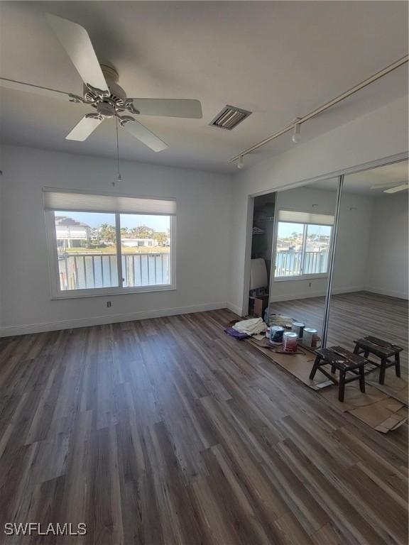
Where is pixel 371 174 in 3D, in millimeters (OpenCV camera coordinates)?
(1724, -1018, 2291)

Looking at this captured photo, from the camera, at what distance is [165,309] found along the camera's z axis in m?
4.21

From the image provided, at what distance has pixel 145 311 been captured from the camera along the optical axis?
4.07m

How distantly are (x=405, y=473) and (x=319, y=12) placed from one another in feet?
9.20

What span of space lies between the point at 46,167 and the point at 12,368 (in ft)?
8.85

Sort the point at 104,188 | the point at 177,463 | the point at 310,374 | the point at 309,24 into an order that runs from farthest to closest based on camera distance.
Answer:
the point at 104,188
the point at 310,374
the point at 177,463
the point at 309,24

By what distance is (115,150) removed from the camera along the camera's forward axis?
3121 mm

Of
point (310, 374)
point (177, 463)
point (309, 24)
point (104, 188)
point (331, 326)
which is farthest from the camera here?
point (104, 188)

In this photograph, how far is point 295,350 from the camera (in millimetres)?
2965

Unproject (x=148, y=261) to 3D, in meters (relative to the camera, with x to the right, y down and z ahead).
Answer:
(-1.03, -0.20, 4.07)

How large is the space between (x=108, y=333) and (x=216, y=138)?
315 centimetres

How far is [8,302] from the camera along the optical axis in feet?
10.6

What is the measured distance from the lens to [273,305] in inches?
155

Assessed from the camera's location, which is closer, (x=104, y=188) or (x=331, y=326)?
(x=331, y=326)

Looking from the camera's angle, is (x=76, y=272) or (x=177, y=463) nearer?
(x=177, y=463)

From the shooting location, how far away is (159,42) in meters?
1.37

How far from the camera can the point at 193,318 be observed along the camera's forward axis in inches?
162

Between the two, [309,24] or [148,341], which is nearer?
[309,24]

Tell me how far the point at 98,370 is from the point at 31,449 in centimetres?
97

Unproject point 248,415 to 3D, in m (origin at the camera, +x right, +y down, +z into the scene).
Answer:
(0.39, 1.25, 1.93)

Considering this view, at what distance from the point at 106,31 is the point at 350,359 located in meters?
3.11

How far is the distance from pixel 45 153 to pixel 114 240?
58.8 inches

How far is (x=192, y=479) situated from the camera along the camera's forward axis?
1411 mm
